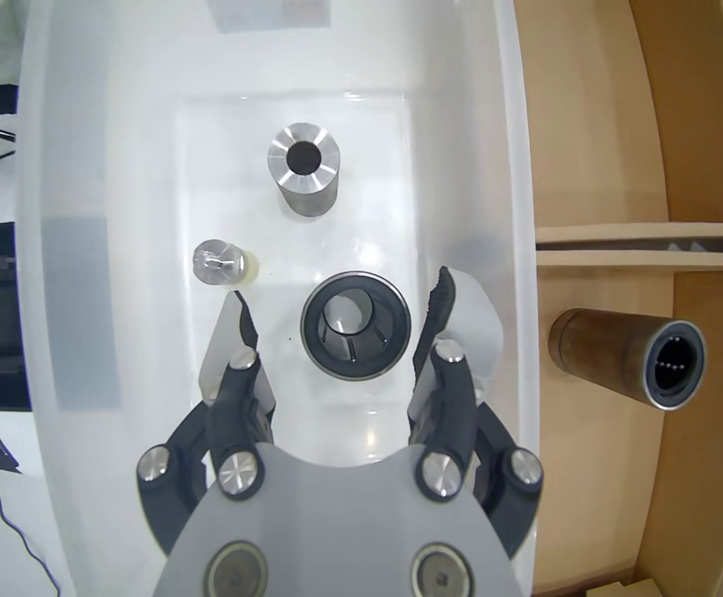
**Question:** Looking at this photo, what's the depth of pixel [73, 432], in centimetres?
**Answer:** 18.5 centimetres.

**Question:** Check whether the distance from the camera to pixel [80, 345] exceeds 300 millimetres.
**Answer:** nope

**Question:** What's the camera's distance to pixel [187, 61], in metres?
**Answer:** Looks like 0.182 metres.

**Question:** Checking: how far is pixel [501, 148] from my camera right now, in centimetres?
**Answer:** That's 10.4 centimetres.

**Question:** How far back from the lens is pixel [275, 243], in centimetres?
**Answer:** I'd estimate 19.1 centimetres.

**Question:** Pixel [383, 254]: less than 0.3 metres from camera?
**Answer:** yep

